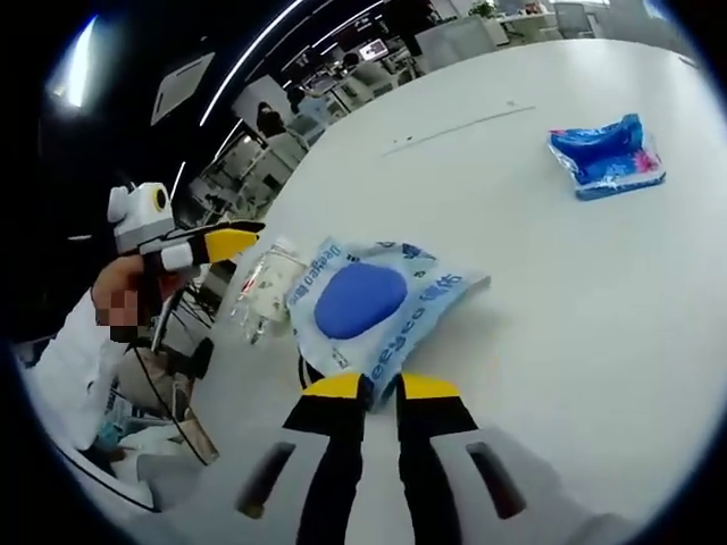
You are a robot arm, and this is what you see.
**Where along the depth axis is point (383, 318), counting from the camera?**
roughly 145 mm

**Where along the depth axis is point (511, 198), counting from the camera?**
roughly 199 mm

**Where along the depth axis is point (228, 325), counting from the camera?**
roughly 427 mm

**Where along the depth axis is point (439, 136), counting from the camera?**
roughly 342 mm

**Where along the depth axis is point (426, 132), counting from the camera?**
roughly 375 mm

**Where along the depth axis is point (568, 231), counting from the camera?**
roughly 147 mm

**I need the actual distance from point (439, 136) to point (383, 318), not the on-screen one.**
roughly 327 mm

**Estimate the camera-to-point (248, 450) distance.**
roughly 208 mm

